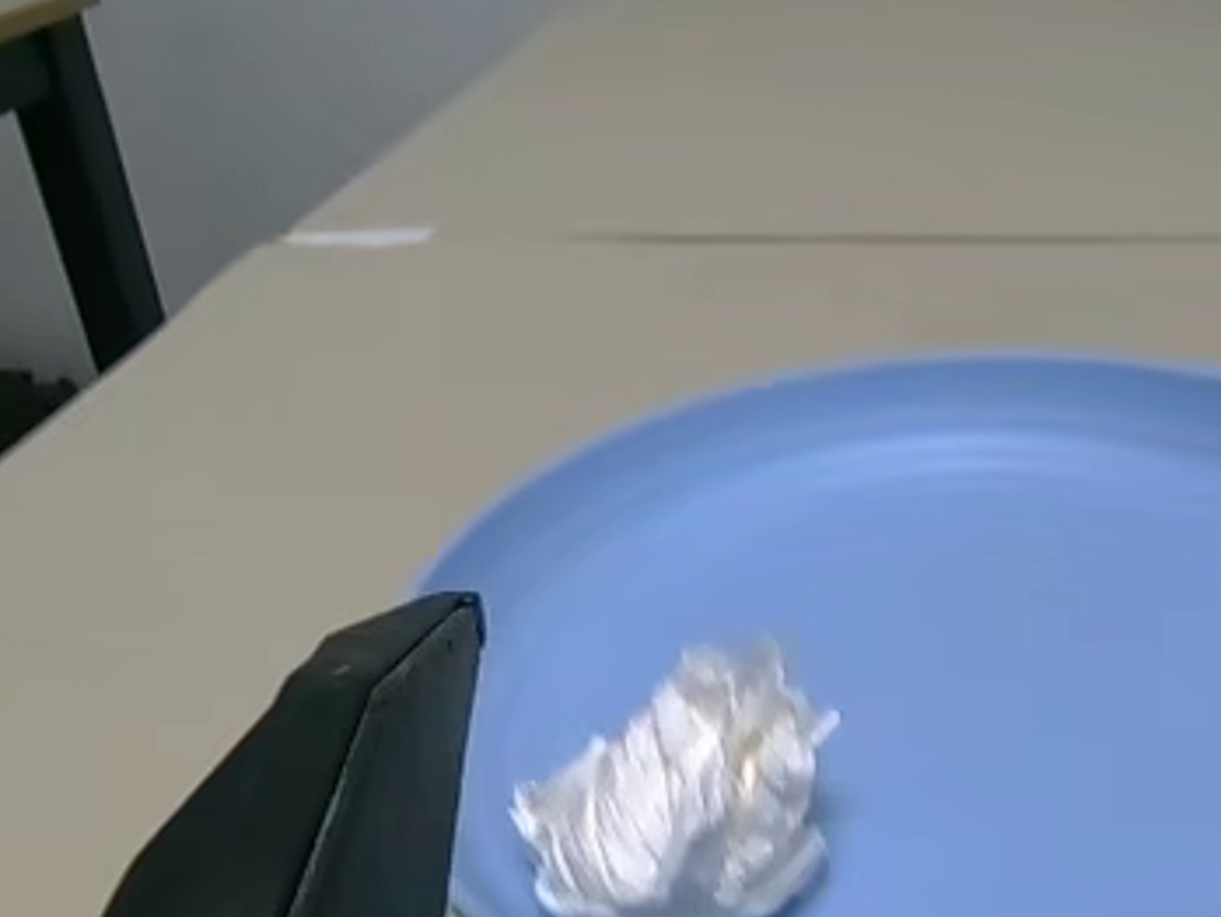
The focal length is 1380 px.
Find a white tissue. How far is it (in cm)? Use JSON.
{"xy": [676, 834], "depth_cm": 17.7}
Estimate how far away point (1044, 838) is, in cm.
20.4
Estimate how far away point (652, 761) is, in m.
0.183
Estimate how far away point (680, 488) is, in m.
0.282
